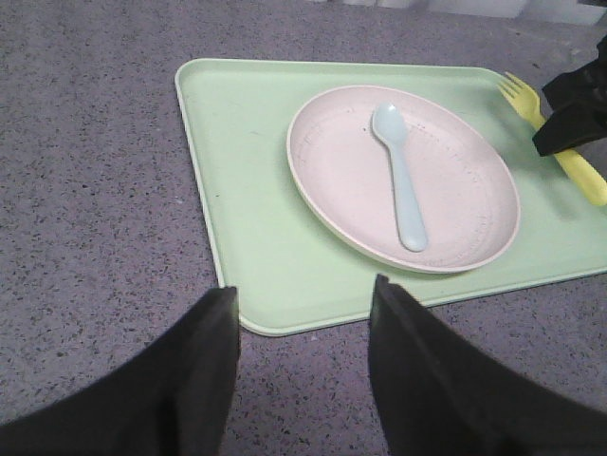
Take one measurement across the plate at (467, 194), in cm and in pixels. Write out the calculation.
Physical size ≈ 19.5 cm
Opposite edges: (290, 123), (514, 236)
Size in pixels = √((514 − 290)² + (236 − 123)²) = 251 px
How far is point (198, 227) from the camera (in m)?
0.328
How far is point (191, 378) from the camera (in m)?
0.080
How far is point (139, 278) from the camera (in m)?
0.294
